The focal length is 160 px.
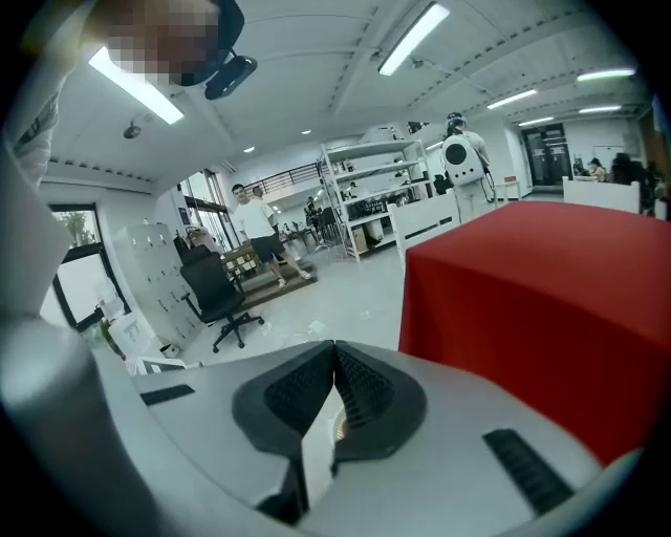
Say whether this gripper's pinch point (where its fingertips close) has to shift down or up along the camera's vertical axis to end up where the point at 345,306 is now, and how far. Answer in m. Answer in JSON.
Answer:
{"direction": "down", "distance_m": 0.376}

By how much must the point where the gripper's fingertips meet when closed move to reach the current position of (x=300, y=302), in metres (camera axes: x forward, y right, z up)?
(1.830, -0.462, -0.425)

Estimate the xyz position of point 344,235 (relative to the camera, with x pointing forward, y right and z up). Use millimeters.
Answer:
(2991, 132, 563)

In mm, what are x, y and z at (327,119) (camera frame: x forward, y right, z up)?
(2366, -188, 2773)

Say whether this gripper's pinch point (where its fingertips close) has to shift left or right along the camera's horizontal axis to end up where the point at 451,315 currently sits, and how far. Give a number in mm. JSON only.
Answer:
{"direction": "right", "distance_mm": 184}

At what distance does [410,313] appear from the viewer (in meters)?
0.309

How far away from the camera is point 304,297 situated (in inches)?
80.73

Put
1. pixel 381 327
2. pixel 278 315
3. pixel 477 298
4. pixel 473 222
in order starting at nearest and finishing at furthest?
pixel 477 298 → pixel 473 222 → pixel 381 327 → pixel 278 315

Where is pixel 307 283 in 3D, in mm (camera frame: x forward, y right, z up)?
(2390, -458, -291)

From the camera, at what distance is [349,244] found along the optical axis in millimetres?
3020

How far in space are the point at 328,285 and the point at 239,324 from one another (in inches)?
47.83

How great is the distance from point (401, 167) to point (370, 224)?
1330 mm

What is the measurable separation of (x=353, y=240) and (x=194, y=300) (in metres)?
2.834

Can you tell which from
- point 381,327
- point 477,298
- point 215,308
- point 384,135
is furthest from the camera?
point 384,135

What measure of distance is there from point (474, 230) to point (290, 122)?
341.1 centimetres

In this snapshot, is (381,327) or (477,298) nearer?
(477,298)

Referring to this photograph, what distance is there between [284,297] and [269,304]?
237 millimetres

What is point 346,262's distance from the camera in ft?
9.164

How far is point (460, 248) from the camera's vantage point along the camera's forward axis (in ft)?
0.718

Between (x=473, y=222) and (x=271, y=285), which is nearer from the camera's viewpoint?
(x=473, y=222)

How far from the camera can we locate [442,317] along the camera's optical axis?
0.742 ft

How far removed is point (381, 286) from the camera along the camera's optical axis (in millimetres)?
1709

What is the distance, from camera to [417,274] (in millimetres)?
264

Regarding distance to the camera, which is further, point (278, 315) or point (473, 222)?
point (278, 315)

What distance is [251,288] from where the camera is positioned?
248.6cm

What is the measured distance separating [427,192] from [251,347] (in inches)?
164.29

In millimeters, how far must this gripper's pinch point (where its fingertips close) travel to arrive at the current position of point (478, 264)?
201
